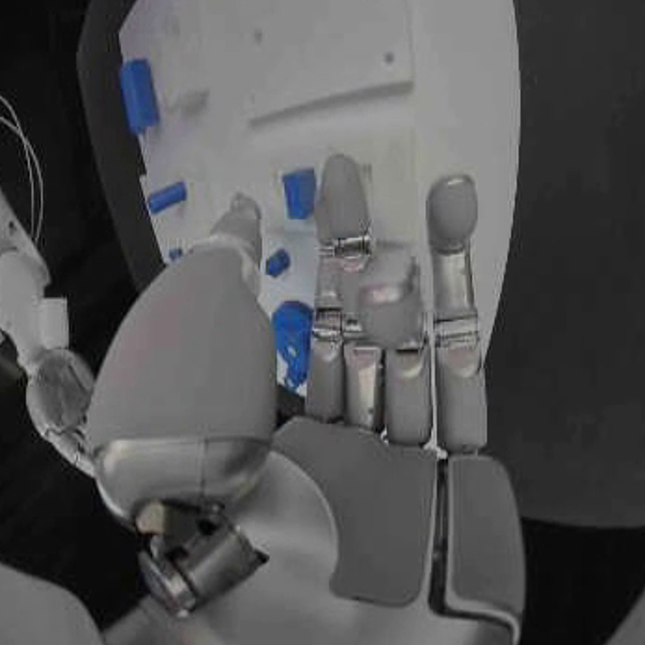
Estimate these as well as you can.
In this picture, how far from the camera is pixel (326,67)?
Roughly 10.3 cm.
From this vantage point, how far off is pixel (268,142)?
Roughly 14.8 cm.
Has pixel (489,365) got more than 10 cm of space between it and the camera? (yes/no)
Yes.
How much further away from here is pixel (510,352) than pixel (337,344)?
Roughly 4.2 cm.
